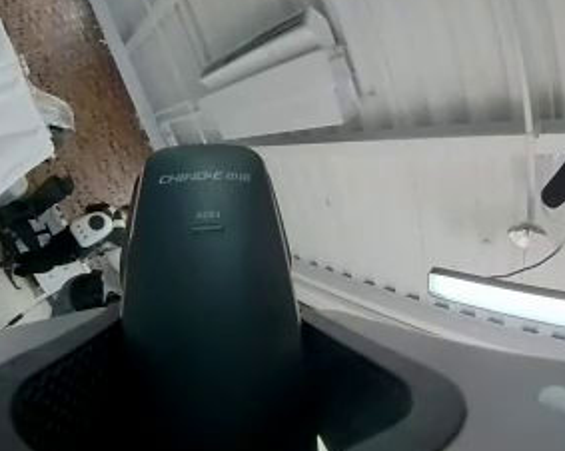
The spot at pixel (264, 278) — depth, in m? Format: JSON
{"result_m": 0.11}

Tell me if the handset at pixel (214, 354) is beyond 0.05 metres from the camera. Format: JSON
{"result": true}

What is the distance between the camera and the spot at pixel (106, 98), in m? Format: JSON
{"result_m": 3.33}

